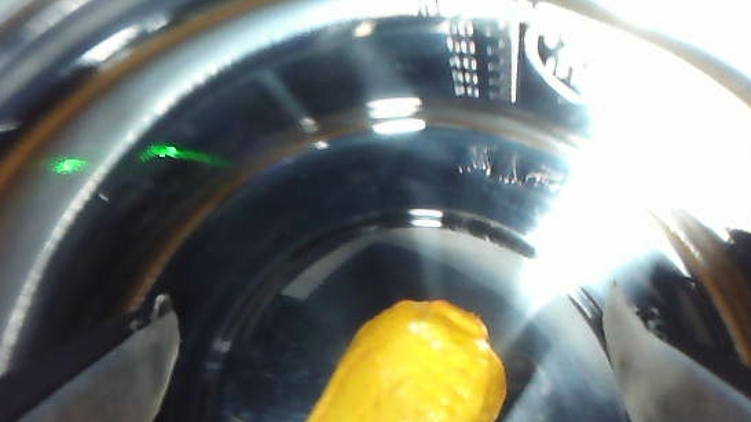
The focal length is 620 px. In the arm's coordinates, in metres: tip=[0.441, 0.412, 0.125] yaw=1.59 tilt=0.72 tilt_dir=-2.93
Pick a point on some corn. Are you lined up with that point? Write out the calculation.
Corn: at (399, 410)
Going straight down, the gripper lands at: (402, 321)
Error right in the image ≈ 0.000 m
Error up in the image ≈ -0.019 m
Image right, in the arm's axes = (cos(yaw), sin(yaw)) = (cos(1.59), sin(1.59)) = (-0.019, 1.000)
Image up, in the arm's axes = (-sin(yaw), cos(yaw)) = (-1.000, -0.019)
Move = error right × image right + error up × image up = 0.000 × (-0.019, 1.000) + (-0.019) × (-1.000, -0.019) = (0.019, 0.000) m
New position = tip + move = (0.441, 0.412) + (0.019, 0.000) = (0.460, 0.412) m
Distance to move = √(0.019² + 0.000²) = 0.019 m
Lined up (within 0.02 m)? 0.019 < 0.02, so yes
